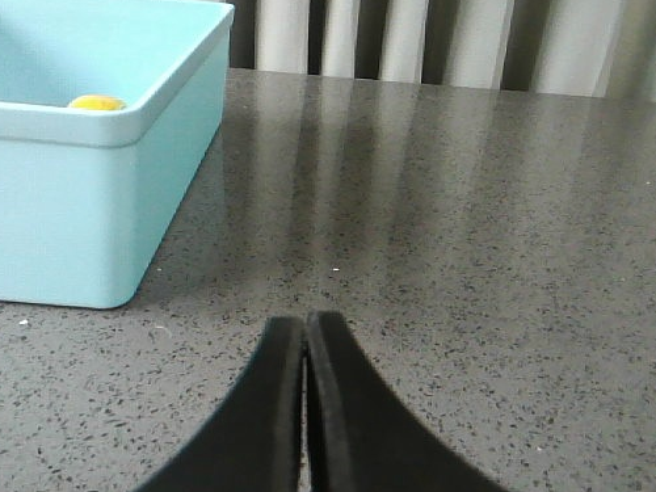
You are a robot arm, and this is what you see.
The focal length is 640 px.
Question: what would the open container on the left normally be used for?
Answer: it's normally used for holding or storing things.

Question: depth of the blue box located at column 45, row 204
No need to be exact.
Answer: Its depth is about 28 cm.

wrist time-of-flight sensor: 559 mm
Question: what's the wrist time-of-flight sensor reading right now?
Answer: 559 mm

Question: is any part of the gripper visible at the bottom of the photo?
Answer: yes, its dark fingers

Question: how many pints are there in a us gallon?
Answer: there are 8 us pints in a us gallon.

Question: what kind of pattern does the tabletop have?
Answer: fine speckles, like granite

